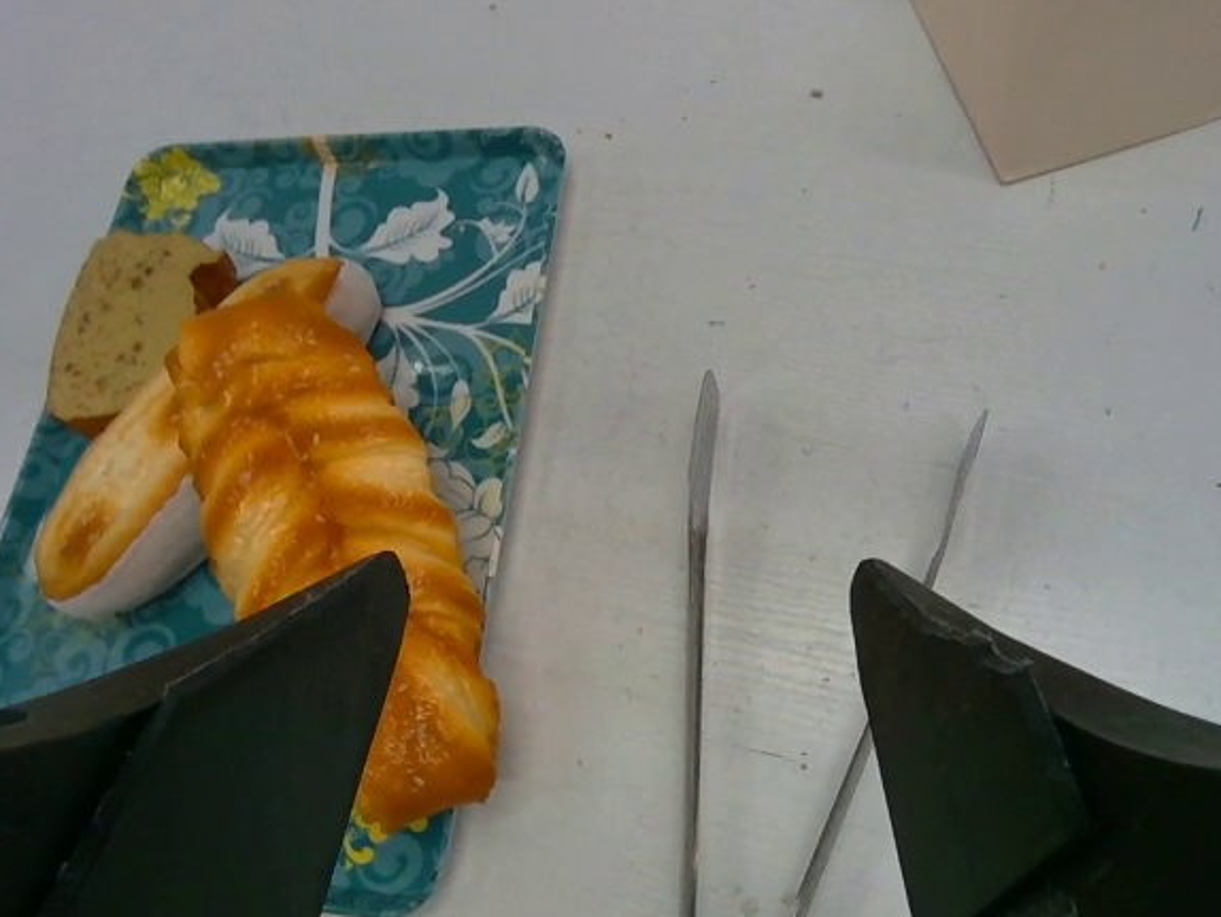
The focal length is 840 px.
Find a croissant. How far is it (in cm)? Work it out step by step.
Pixel: (311, 475)
Endpoints: (227, 595), (447, 508)
Size in pixels = sqrt((447 - 227)^2 + (595 - 508)^2) = 237 px
Actual size: about 9.2 cm
Distance from the camera = focal length * actual size / size in pixels = 840 * 9.2 / 237 = 32.6 cm
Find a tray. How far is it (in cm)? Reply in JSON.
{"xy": [449, 213], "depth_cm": 44.2}
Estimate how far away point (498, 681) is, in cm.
35.8
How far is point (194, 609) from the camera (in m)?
0.390
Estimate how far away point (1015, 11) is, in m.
0.382
